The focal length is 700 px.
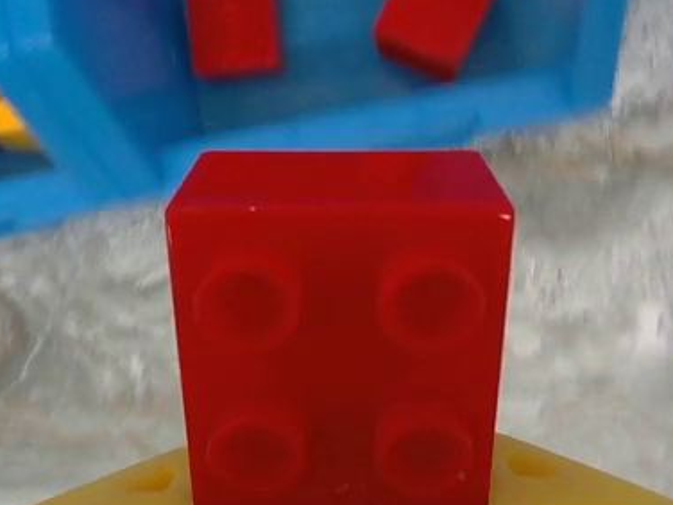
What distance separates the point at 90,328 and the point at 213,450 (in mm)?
235

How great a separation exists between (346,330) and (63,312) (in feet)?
0.817

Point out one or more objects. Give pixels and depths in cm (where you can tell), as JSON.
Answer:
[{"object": "red six-stud lego", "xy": [342, 393], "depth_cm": 6.7}, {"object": "blue tray", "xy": [292, 111]}]

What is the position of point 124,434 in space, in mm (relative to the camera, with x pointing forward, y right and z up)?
(284, -85, -73)

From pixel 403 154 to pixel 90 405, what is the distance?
24.8cm

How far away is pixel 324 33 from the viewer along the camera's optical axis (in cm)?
26.6

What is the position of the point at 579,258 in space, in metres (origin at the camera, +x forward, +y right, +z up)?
(0.261, 0.090, -0.002)

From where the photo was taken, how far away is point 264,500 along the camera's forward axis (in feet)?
0.229

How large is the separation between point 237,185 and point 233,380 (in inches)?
0.72

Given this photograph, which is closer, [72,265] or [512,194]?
[512,194]

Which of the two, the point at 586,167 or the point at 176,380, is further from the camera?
the point at 176,380

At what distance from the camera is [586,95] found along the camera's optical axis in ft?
0.656

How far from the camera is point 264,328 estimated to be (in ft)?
0.209

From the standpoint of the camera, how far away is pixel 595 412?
0.860ft

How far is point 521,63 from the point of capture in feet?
0.808

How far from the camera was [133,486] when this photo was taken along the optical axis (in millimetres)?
79

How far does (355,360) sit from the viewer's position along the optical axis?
6.5 centimetres

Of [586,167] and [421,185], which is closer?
[421,185]
